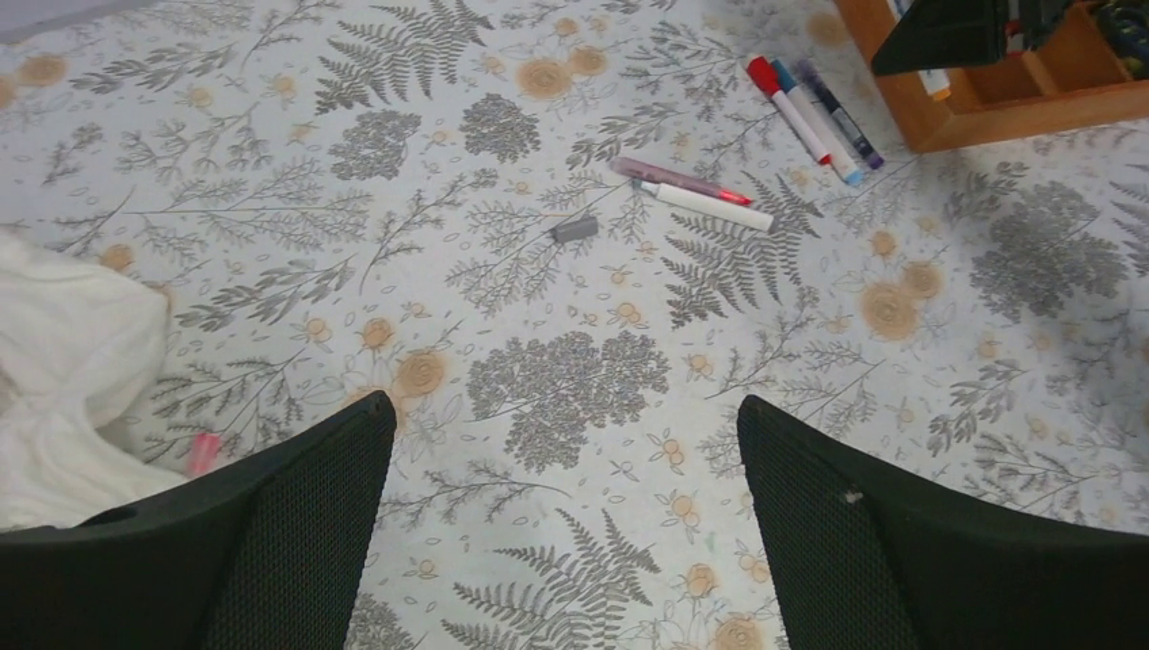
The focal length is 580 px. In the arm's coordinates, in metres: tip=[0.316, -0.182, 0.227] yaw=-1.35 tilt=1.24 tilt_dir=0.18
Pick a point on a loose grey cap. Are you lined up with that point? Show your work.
Loose grey cap: pixel (575, 229)
Where the gripper would land if lowered straight down: (531, 491)
Error right in the picture ≈ 0.026 m
Error up in the picture ≈ 0.175 m
Picture right, in the arm's axes = (cos(yaw), sin(yaw)) = (cos(-1.35), sin(-1.35)) = (0.219, -0.976)
Picture up, in the arm's axes = (-sin(yaw), cos(yaw)) = (0.976, 0.219)
Move = error right × picture right + error up × picture up = 0.026 × (0.219, -0.976) + 0.175 × (0.976, 0.219) = (0.176, 0.013) m
Goal = tip + move = (0.316, -0.182) + (0.176, 0.013) = (0.492, -0.169) m
Length of the move = √(0.176² + 0.013²) = 0.176 m
Lined up (within 0.02 m)? 0.176 ≥ 0.02, so no
